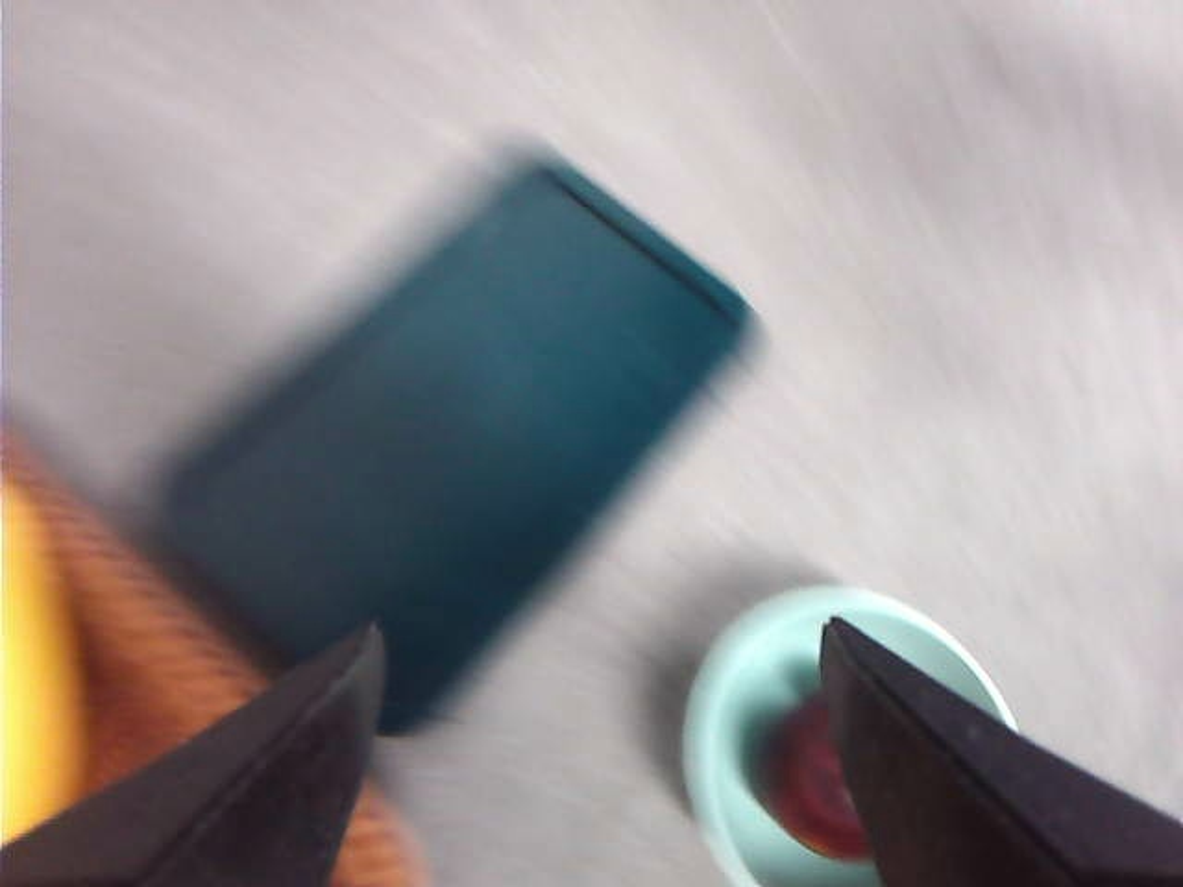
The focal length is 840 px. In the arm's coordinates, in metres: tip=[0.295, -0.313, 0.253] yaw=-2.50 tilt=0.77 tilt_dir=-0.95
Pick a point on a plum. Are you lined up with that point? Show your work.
Plum: at (827, 786)
Spot straight below the gripper: (596, 753)
Gap right in the image ≈ 0.079 m
Gap up in the image ≈ -0.013 m
Image right, in the arm's axes = (cos(yaw), sin(yaw)) = (cos(-2.50), sin(-2.50)) = (-0.801, -0.598)
Image up, in the arm's axes = (-sin(yaw), cos(yaw)) = (0.598, -0.801)
Move = gap right × image right + gap up × image up = 0.079 × (-0.801, -0.598) + (-0.013) × (0.598, -0.801) = (-0.071, -0.037) m
New position = tip + move = (0.295, -0.313) + (-0.071, -0.037) = (0.224, -0.350) m
Length of the move = √((-0.071)² + (-0.037)²) = 0.080 m
Lined up (within 0.02 m)? 0.080 ≥ 0.02, so no
